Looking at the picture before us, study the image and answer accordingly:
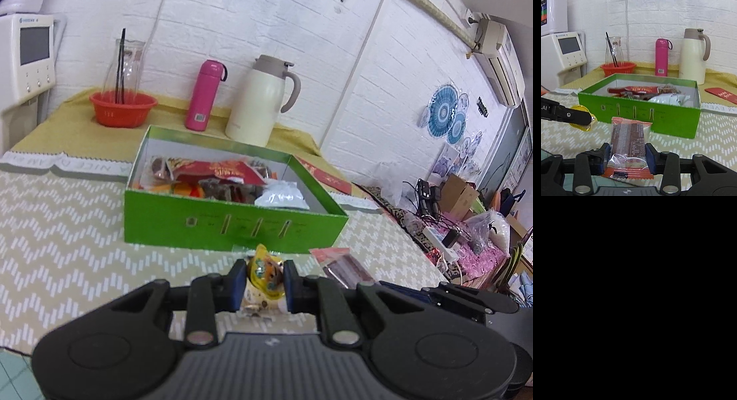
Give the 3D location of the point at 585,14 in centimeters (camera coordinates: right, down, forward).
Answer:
(-32.2, -53.5, 80.4)

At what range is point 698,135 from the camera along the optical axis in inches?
11.70

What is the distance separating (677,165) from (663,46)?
2.246ft

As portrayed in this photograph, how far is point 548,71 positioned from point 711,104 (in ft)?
2.70

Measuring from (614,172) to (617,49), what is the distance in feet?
2.19

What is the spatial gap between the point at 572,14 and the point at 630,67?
592 mm

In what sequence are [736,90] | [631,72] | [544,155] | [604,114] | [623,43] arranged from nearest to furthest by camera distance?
[544,155]
[604,114]
[736,90]
[631,72]
[623,43]

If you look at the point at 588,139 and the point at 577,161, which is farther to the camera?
the point at 588,139

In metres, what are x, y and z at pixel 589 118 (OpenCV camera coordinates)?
(-0.057, 0.023, 0.164)

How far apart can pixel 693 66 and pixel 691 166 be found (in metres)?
0.62

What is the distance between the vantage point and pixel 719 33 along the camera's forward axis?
64.2 cm

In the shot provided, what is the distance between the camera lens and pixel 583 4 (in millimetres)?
781

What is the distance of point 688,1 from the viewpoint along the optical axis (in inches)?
24.76

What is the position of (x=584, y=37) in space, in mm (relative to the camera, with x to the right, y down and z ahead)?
(-340, -393, 856)

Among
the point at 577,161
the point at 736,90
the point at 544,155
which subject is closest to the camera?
the point at 577,161

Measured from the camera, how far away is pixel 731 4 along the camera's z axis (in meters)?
0.56

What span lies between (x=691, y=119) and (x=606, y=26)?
759mm

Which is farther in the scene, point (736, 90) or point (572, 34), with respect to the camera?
point (572, 34)

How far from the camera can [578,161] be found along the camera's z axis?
76 mm

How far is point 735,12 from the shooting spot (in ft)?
1.86

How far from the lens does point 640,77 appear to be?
496 mm

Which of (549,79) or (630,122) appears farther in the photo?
(549,79)

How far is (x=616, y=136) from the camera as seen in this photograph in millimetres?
148
